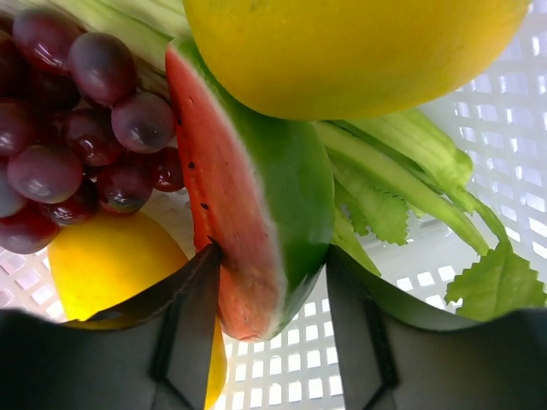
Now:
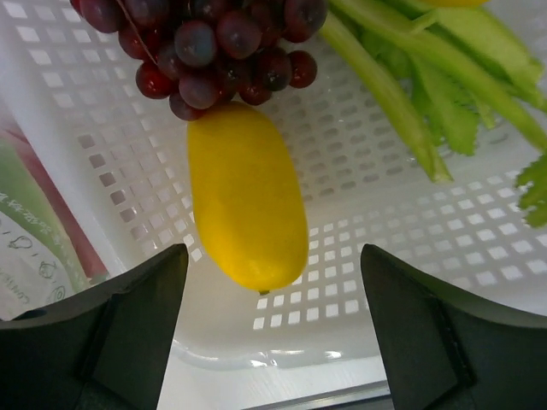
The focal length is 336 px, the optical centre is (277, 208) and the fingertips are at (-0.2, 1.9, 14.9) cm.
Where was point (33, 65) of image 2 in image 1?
out of view
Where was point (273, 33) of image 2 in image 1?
[110, 152]
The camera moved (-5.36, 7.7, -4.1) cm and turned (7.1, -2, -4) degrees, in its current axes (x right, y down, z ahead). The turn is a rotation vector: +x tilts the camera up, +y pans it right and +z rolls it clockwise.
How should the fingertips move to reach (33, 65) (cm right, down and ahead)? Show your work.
In image 1: out of view, so can't triangulate
Depth ≈ 14.9 cm
Right of the camera ≈ -11.0 cm
Down from the camera ≈ -6.5 cm
From the fingertips = (right, down, depth) − fingertips = (-11.0, -6.5, 14.9) − (-0.2, 1.9, 14.9) = (-10.8, -8.4, 0.0) cm
Between the fingers? no
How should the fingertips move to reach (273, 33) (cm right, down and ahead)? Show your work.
In image 1: (110, 152)
Lens distortion: small
Without the rotation = (110, 152) rotated by (-7.1, 2, 4) degrees = (129, 184)
Shift in y = 184 − 33 = 151 px
Pixels from centre = 184 − 208 = -24 px
Depth = (focal length × move down − pixels from centre × move ahead) / shift = (336 × 7.7 − (-24) × (-4.1)) / 151 = (2587.2 − 98.4) / 151 = 2488.8 / 151 = 16.5 cm
Right of the camera = (x − centre x) × depth / focal length = (273 − 277) × 16.5 / 336 = -0.2 cm
Down from the camera = (y − centre y) × depth / focal length = (33 − 208) × 16.5 / 336 = -8.6 cm
From the fingertips = (right, down, depth) − fingertips = (-0.2, -8.6, 16.5) − (-0.2, 1.9, 14.9) = (0.0, -10.5, 1.6) cm
Between the fingers? no
